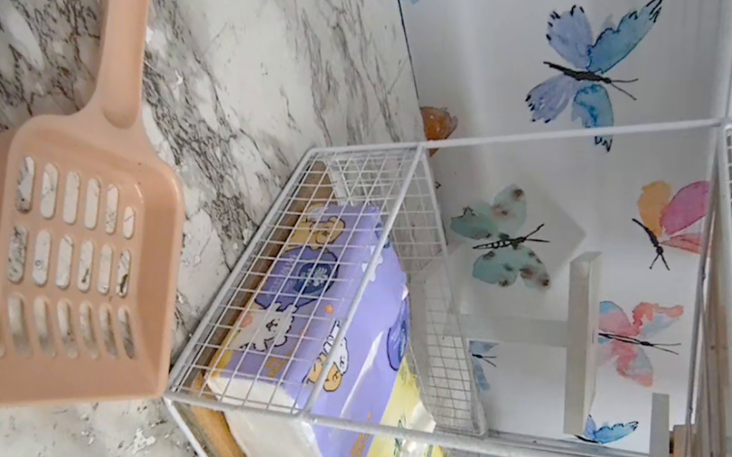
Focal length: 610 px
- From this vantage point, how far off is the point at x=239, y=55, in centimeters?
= 34.5
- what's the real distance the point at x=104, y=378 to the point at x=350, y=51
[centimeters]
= 31.4
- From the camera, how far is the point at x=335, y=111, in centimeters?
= 45.3
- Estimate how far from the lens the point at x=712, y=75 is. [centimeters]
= 56.7
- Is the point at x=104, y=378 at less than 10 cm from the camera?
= No.
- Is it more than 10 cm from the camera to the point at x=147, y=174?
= Yes.
